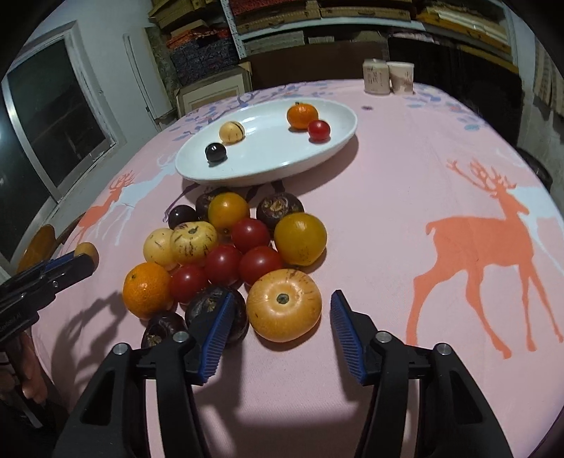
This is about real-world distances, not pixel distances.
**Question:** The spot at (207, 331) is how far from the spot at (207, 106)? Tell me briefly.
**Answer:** About 781 mm, straight-line.

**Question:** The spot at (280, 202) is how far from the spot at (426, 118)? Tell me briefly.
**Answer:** About 337 mm, straight-line.

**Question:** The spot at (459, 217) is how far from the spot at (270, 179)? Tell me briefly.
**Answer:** About 186 mm, straight-line.

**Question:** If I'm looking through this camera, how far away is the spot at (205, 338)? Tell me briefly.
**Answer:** 78 mm or so.

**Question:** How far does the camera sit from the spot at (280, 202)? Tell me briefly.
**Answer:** It's roughly 178 mm from the lens.

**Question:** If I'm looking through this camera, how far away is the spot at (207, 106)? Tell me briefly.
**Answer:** 626 mm or so.

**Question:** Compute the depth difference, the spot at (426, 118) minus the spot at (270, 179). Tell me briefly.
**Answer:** My estimate is 78 mm.

